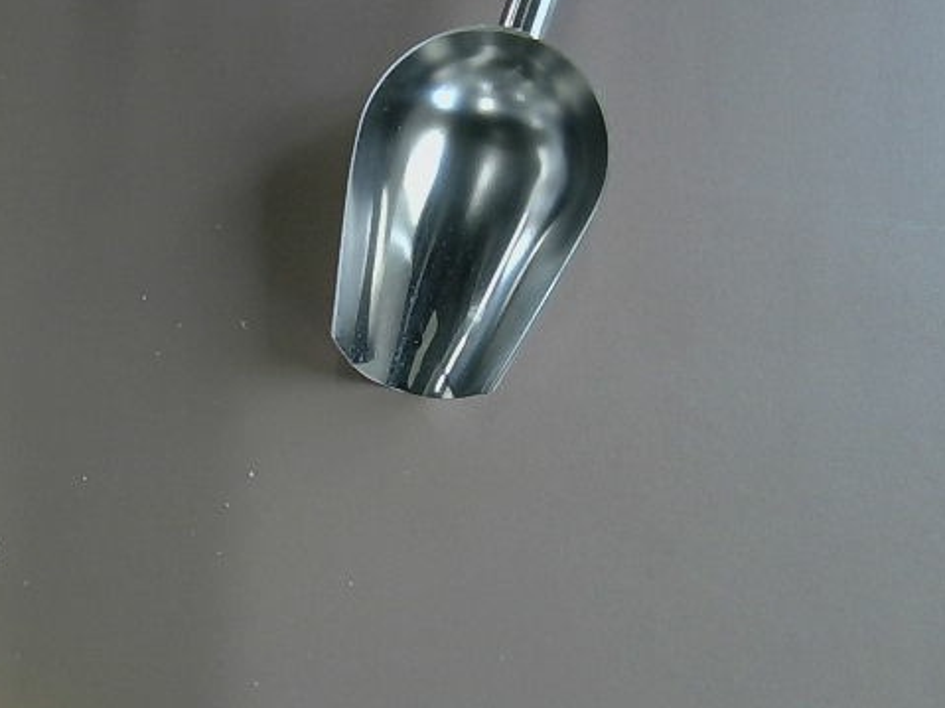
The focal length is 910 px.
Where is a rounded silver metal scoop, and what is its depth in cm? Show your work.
Location: (476, 182)
Edges: (374, 93), (605, 135)
Apparent size = sqrt((605 - 374)**2 + (135 - 93)**2) = 235 px
True size ~ 8.9 cm
Depth = focal length * true size / apparent size = 910 * 8.9 / 235 = 34.5 cm
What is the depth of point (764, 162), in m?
0.383
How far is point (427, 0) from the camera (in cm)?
38.8
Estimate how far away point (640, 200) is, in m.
0.383
